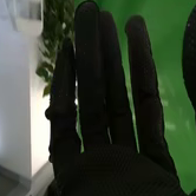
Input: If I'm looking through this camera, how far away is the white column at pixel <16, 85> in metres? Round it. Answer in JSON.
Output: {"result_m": 2.8}
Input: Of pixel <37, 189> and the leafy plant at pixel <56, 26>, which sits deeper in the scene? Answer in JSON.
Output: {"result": "pixel <37, 189>"}
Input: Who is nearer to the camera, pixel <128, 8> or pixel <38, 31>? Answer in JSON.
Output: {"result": "pixel <128, 8>"}
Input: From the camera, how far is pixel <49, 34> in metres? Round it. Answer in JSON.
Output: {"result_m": 2.7}
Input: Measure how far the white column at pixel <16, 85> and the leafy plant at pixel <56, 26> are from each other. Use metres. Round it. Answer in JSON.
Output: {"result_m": 1.0}
